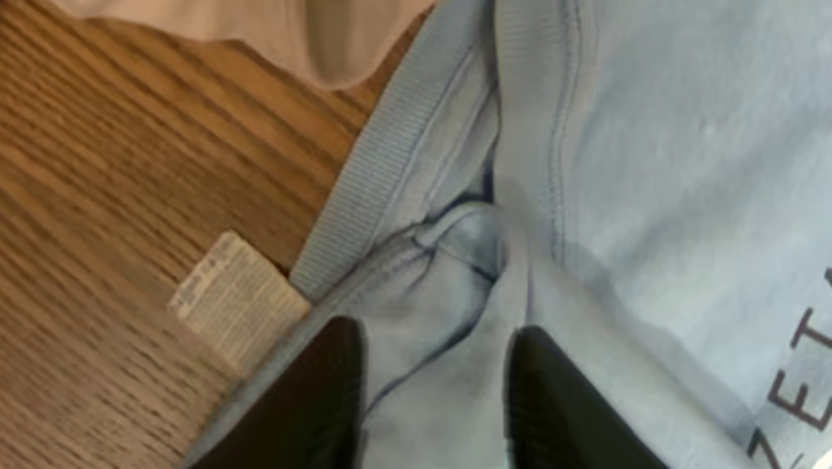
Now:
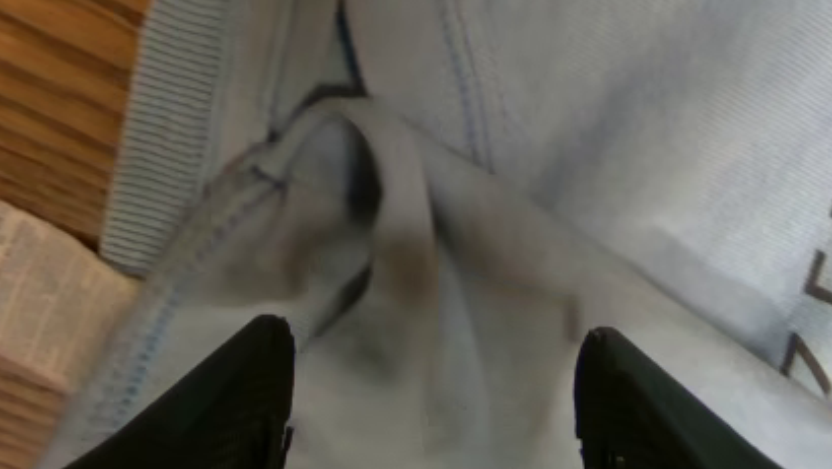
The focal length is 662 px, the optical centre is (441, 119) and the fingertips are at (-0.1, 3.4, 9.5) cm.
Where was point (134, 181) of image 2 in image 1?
[326, 234]
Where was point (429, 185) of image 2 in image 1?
[522, 271]
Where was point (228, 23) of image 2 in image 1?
[418, 144]
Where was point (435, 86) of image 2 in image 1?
[537, 206]
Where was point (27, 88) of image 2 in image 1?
[272, 161]
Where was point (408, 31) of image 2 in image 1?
[528, 168]
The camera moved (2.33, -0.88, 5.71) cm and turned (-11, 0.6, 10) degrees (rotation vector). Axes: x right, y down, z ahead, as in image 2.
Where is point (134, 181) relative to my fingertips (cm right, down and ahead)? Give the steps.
Same point in image 1: (326, 234)
Lens distortion: small
With the camera's turn undone = (326, 234) rotated by (11, -0.6, -10) degrees = (331, 125)
Disparity in x = 331 − 134 = 197 px
Pixels from centre = 331 − 441 = -110 px
Depth = (focal length × move right − pixels from centre × move ahead) ÷ disparity = (662 × 2.33 − (-110) × 5.71) ÷ 197 = (1542.46 − (-628.1)) ÷ 197 = 2170.56 ÷ 197 = 11.0 cm
Right of the camera = (x − centre x) × depth ÷ focal length = (134 − 441) × 11.0 ÷ 662 = -5.1 cm
Down from the camera = (y − centre y) × depth ÷ focal length = (181 − 119) × 11.0 ÷ 662 = 1.0 cm
From the fingertips = (right, down, depth) − fingertips = (-5.1, 1.0, 11.0) − (-0.1, 3.4, 9.5) = (-5.0, -2.4, 1.5) cm
Between the fingers? no
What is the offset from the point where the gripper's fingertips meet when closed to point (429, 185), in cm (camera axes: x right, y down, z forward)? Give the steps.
Same point in image 1: (522, 271)
Lens distortion: small
With the camera's turn undone = (522, 271) rotated by (11, -0.6, -10) degrees = (527, 127)
Disparity in x = 527 − 429 = 98 px
Pixels from centre = 527 − 441 = 86 px
Depth = (focal length × move right − pixels from centre × move ahead) ÷ disparity = (662 × 2.33 − 86 × 5.71) ÷ 98 = (1542.46 − 491.06) ÷ 98 = 1051.4 ÷ 98 = 10.7 cm
Right of the camera = (x − centre x) × depth ÷ focal length = (429 − 441) × 10.7 ÷ 662 = -0.2 cm
Down from the camera = (y − centre y) × depth ÷ focal length = (185 − 119) × 10.7 ÷ 662 = 1.1 cm
From the fingertips = (right, down, depth) − fingertips = (-0.2, 1.1, 10.7) − (-0.1, 3.4, 9.5) = (-0.1, -2.3, 1.2) cm
Between the fingers? no
